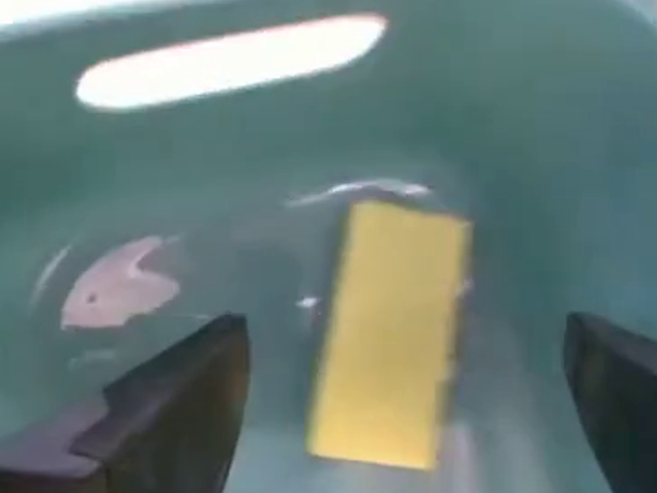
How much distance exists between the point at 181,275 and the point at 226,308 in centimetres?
1.4

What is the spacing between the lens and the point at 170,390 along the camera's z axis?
75 millimetres

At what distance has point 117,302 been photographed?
150 millimetres

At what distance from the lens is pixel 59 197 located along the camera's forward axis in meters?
0.143

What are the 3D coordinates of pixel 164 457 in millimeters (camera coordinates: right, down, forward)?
(-20, 25, 73)

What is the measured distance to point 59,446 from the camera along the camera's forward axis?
0.205 feet

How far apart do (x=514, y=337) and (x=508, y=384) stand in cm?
1.3

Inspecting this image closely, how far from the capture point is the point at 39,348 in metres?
0.148

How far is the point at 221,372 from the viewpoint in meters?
0.091

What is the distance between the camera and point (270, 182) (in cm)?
15.4

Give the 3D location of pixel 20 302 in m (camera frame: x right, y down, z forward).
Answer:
(-0.075, 0.014, 0.148)

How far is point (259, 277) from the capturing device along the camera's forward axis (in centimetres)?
15.4

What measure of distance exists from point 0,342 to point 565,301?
140 mm

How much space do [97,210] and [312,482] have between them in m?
0.087

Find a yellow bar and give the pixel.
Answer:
(390, 332)
